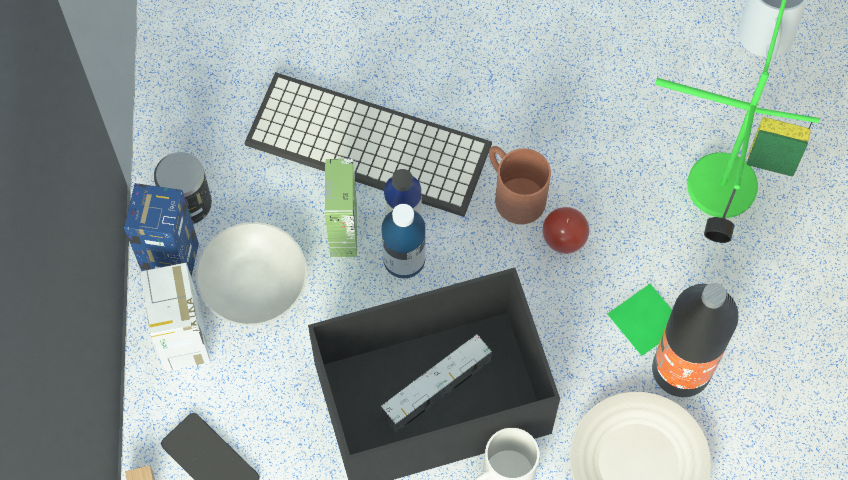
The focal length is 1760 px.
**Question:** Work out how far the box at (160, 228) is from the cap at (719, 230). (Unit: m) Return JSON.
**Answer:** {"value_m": 0.77}

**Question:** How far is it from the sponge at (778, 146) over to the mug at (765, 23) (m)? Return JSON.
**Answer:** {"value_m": 0.18}

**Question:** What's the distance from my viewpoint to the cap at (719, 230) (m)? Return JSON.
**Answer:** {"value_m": 2.43}

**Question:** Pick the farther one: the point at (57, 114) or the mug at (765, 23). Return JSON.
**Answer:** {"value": "point at (57, 114)"}

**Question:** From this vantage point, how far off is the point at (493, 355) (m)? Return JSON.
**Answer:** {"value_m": 2.58}

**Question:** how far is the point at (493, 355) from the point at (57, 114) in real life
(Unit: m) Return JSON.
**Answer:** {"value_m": 0.81}

